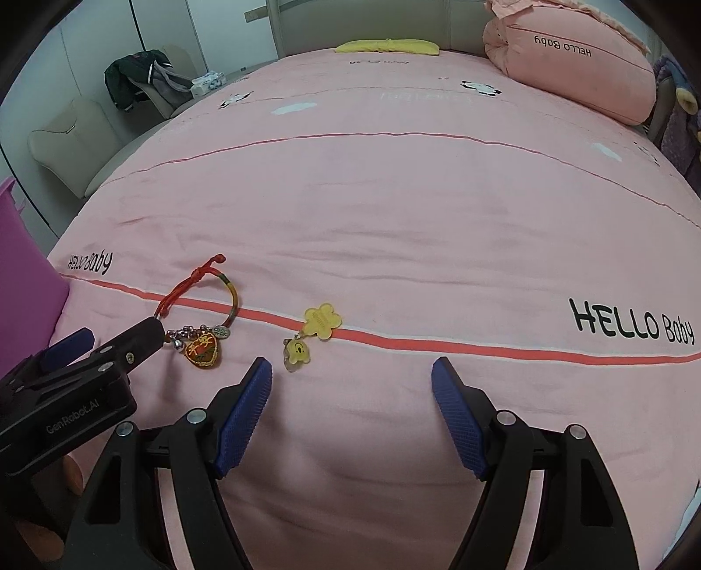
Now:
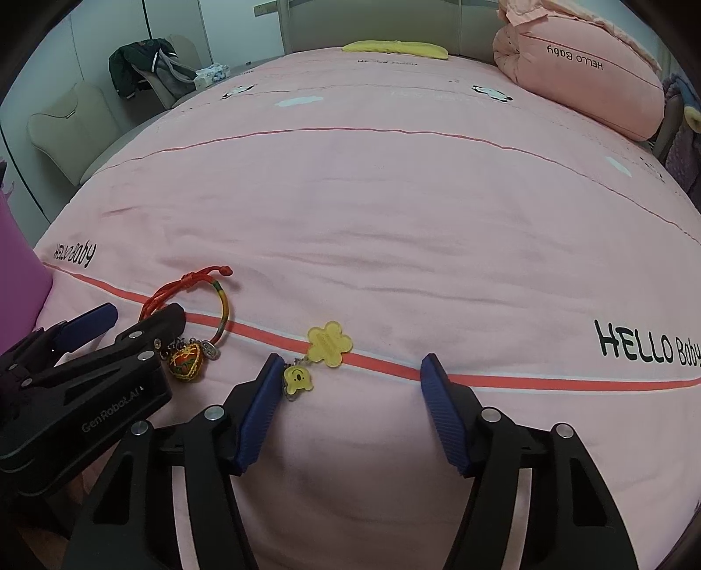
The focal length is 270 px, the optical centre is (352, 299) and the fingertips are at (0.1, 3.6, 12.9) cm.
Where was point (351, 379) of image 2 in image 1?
[342, 350]
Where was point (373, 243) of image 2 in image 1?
[363, 239]
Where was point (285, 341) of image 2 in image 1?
[286, 321]
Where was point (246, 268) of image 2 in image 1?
[252, 265]
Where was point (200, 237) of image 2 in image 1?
[211, 241]
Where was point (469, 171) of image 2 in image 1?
[451, 168]
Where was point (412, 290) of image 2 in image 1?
[396, 276]
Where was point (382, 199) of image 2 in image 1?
[371, 199]
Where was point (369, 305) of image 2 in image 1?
[357, 289]
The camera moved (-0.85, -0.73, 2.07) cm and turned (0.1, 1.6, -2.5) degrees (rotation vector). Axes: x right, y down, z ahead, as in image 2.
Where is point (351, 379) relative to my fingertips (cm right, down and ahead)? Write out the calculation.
Same point in image 1: (342, 350)
Lens distortion: small
Corrected for the turn = (342, 350) rotated by (-0.1, -1.6, 2.5) degrees = (332, 350)
Shift in y = 350 - 379 = -29 px
Pixels from centre = 350 - 299 = 51 px
Depth = (focal length × move down - pixels from centre × move ahead) / shift = (270 × (-0.73) - 51 × 2.07) / (-29) = (-197.1 - 105.57) / (-29) = -302.67 / (-29) = 10.4 cm
Right of the camera = (x - centre x) × depth / focal length = (351 - 352) × 10.4 / 270 = 0.0 cm
Down from the camera = (y - centre y) × depth / focal length = (379 - 299) × 10.4 / 270 = 3.1 cm
Offset = (right, down, depth) - fingertips = (0.0, 3.1, 10.4) - (0.1, 3.6, 12.9) = (-0.1, -0.5, -2.5) cm
Between the fingers? maybe
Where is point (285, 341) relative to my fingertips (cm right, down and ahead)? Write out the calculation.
Same point in image 1: (286, 321)
Lens distortion: too large to triangulate
Depth ≈ 11.6 cm
Right of the camera ≈ -3.0 cm
Down from the camera ≈ 1.9 cm
Offset = (right, down, depth) - fingertips = (-3.0, 1.9, 11.6) - (0.1, 3.6, 12.9) = (-3.1, -1.7, -1.3) cm
Between the fingers? no
